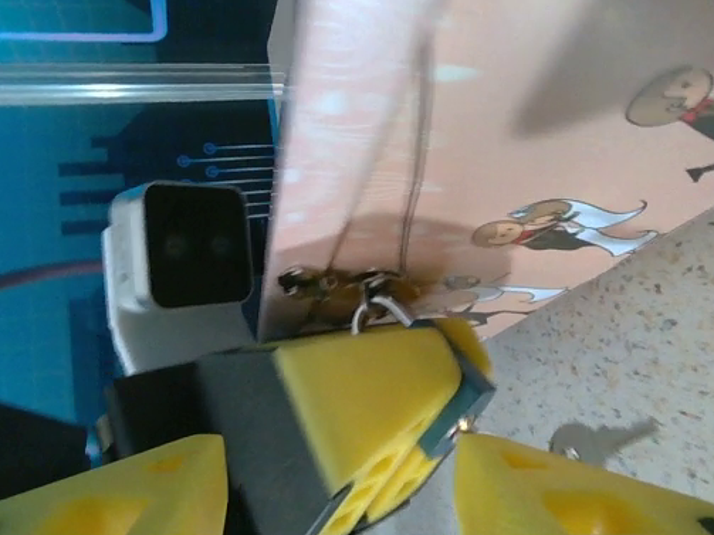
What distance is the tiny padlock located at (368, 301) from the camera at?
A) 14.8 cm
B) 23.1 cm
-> A
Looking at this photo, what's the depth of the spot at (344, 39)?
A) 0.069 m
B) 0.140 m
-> A
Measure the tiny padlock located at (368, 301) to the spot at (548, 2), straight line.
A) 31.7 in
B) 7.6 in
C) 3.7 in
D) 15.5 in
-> C
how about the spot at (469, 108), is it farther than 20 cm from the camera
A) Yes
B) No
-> B
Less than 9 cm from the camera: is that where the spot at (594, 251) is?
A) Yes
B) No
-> B
